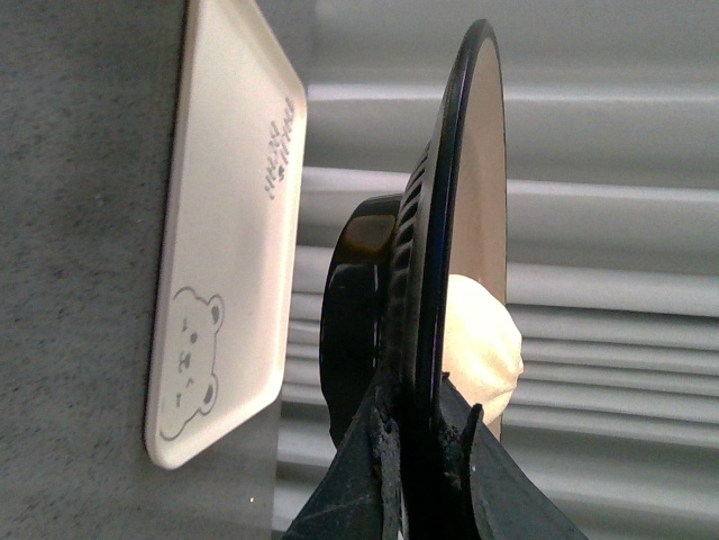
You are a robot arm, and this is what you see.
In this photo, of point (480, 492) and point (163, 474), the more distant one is point (163, 474).
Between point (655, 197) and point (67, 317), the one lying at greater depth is point (655, 197).
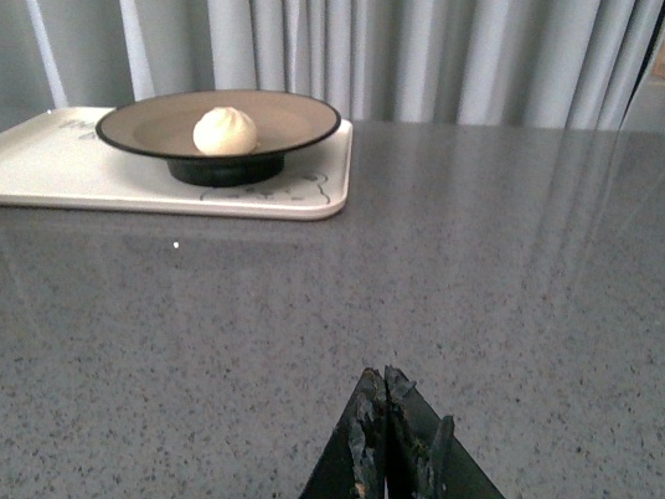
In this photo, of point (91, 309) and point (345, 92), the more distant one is point (345, 92).
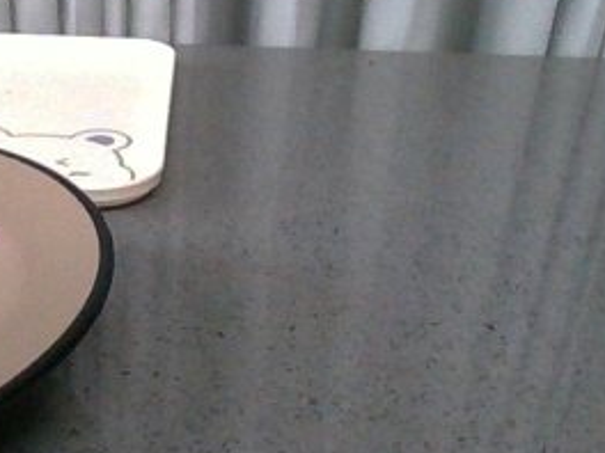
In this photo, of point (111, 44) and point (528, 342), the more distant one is point (111, 44).
